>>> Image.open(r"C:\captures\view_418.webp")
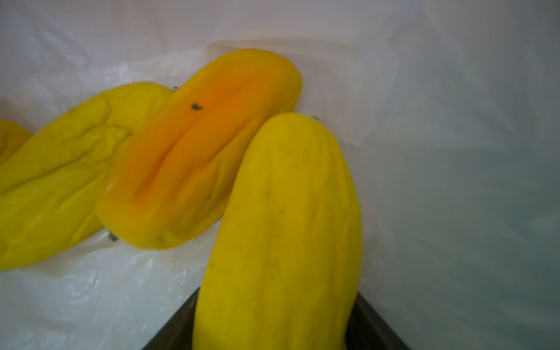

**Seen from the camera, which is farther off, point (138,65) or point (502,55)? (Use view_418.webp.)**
Point (138,65) is further away.

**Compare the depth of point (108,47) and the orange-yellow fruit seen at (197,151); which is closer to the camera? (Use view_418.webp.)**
Going with the orange-yellow fruit seen at (197,151).

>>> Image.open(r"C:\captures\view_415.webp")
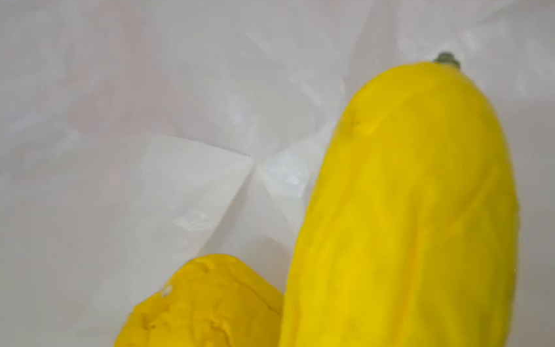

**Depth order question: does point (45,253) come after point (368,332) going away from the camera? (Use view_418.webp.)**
yes

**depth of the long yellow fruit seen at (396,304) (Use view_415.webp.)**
Approximately 6.3 cm.

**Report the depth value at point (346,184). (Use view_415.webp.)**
I'd estimate 7.3 cm.

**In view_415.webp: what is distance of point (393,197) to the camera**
Roughly 6.7 cm.

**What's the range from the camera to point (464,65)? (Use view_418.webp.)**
Estimated at 13.8 cm.

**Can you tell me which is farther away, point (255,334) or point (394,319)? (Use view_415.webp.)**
I think point (255,334).

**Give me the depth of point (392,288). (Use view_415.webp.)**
6.4 cm or so.

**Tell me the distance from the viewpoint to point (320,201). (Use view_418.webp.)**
7.5 cm from the camera.

